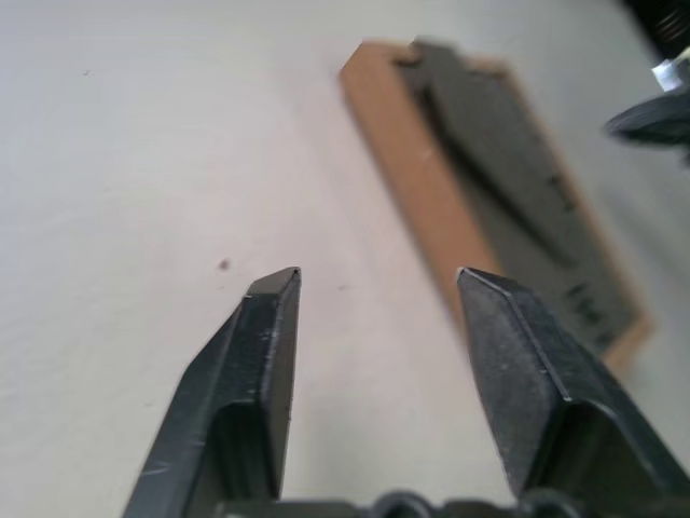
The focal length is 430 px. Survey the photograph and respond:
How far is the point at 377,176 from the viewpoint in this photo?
0.216 m

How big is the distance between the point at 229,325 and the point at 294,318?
0.021 meters

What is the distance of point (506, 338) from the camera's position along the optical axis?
75 mm

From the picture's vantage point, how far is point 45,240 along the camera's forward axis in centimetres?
12.2

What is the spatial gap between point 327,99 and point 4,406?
18.0 centimetres

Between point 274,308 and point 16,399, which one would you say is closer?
point 274,308

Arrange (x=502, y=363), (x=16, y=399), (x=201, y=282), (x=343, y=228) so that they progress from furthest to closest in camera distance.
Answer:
(x=343, y=228) > (x=201, y=282) > (x=16, y=399) > (x=502, y=363)

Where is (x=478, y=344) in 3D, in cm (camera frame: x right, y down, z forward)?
(2.8, 1.8, 8.9)

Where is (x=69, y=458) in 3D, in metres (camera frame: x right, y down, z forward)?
(-0.071, 0.051, 0.109)

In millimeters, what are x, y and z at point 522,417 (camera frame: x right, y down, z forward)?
(29, 26, 69)

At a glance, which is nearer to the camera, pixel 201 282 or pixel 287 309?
pixel 287 309

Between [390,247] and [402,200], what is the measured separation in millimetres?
27

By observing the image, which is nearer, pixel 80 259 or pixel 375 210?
pixel 80 259

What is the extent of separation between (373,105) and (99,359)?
166 mm

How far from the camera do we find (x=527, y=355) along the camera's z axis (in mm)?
68

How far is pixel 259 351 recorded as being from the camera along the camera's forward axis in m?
0.068

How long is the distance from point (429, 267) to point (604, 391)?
0.491 ft

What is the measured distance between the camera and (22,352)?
110 millimetres

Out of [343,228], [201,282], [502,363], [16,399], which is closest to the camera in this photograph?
[502,363]

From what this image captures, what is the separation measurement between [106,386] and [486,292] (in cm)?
10.6

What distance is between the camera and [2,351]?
10.8 cm

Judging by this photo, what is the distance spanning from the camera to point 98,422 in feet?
0.378

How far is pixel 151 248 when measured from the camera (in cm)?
13.9
